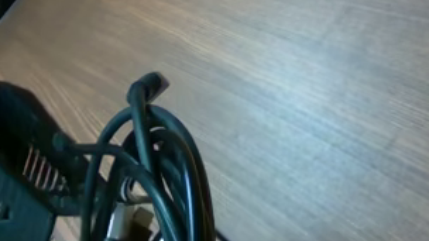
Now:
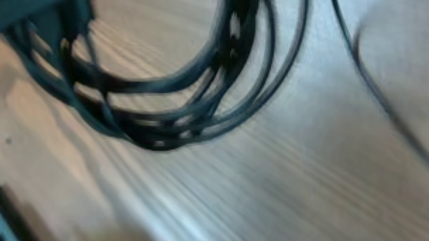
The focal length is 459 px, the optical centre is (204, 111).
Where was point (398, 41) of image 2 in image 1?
[380, 218]
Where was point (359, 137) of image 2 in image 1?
out of view
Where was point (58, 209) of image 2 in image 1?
out of view
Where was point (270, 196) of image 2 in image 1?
out of view
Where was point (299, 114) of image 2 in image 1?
out of view
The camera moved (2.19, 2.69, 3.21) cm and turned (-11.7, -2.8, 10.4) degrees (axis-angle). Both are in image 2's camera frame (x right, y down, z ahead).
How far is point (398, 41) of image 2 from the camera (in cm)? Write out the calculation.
Same point in image 1: (380, 218)
Lens distortion: small
Corrected for the turn = (380, 218) rotated by (11.7, 2.8, -10.4) degrees = (411, 89)
Parallax in y = 89 - 41 = 48 px
Pixels from centre = 89 - 111 = -22 px
Depth = (focal length × move down - pixels from centre × move ahead) / parallax = (459 × 2.69 - (-22) × 3.21) / 48 = (1234.71 - (-70.62)) / 48 = 1305.33 / 48 = 27.2 cm
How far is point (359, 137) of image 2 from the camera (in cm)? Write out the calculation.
Same point in image 1: out of view, so can't triangulate
Estimated depth ≈ 27.8 cm
